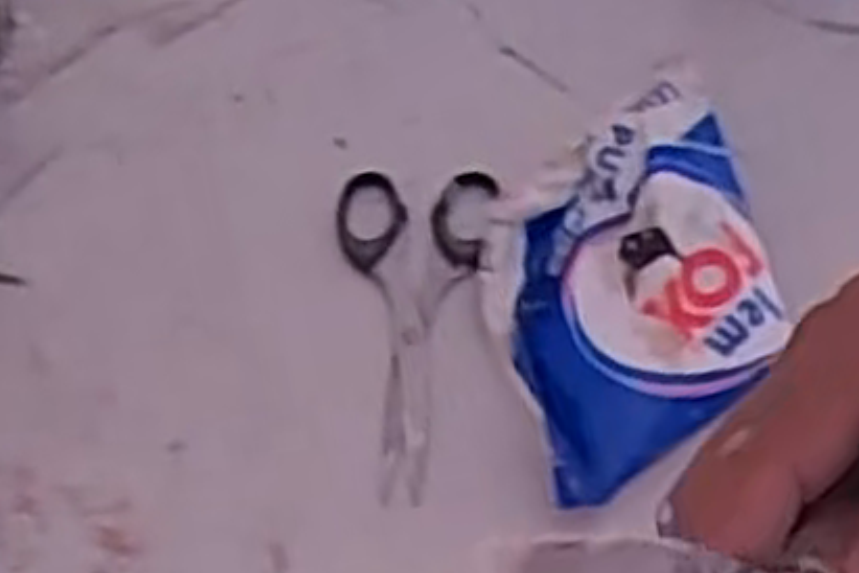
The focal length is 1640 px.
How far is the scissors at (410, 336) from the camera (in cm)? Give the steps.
Edge pixels: (471, 169), (383, 501)
Real size across the line of sight ~ 13.1 cm
Size in pixels = sqrt((471 - 383)**2 + (501 - 169)**2) = 343 px
Distance from the camera = focal length * real size / size in pixels = 1640 * 13.1 / 343 = 62.6 cm
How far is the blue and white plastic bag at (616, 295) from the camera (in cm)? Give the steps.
Edge pixels: (673, 80), (565, 511)
Real size across the line of sight ~ 16.7 cm
Size in pixels = sqrt((673 - 565)**2 + (511 - 80)**2) = 444 px
Distance from the camera = focal length * real size / size in pixels = 1640 * 16.7 / 444 = 61.7 cm
